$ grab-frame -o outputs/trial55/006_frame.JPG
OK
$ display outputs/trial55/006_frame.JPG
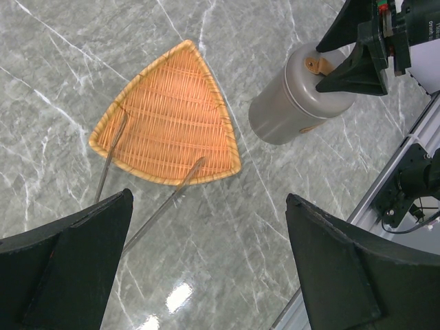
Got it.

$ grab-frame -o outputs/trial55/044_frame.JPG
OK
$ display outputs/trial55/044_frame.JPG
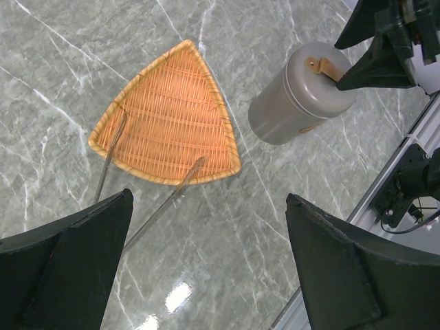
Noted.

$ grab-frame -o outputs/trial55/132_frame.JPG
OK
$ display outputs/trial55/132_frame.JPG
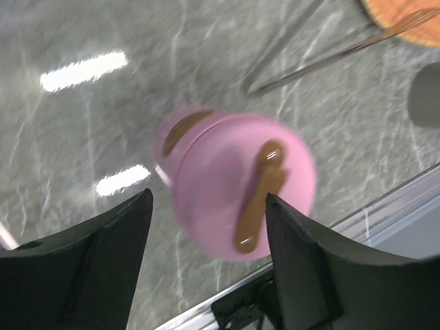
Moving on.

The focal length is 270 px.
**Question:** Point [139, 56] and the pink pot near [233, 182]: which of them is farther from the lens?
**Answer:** point [139, 56]

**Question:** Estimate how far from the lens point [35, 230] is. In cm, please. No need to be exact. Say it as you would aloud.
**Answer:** twenty-nine centimetres

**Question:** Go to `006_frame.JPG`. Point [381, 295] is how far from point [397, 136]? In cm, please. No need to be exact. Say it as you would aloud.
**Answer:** sixty-five centimetres

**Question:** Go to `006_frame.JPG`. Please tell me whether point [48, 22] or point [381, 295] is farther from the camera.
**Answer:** point [48, 22]

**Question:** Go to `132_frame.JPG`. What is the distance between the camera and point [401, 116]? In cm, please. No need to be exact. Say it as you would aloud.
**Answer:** forty-four centimetres

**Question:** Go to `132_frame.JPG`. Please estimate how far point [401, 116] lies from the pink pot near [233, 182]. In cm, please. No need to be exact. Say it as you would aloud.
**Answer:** forty-one centimetres

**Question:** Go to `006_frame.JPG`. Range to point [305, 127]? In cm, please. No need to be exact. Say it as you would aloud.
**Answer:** forty centimetres

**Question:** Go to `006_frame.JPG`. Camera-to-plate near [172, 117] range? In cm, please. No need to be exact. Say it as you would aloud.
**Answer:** forty-six centimetres

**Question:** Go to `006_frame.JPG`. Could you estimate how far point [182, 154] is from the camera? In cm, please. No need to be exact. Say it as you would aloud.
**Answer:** forty-five centimetres

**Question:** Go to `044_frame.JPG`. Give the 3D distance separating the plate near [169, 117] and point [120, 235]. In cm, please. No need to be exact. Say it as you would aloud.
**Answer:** thirty-four centimetres

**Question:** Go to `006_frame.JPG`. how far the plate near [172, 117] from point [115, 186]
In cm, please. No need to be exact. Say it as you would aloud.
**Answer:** fifteen centimetres

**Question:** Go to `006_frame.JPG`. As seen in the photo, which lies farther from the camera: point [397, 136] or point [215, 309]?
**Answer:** point [397, 136]

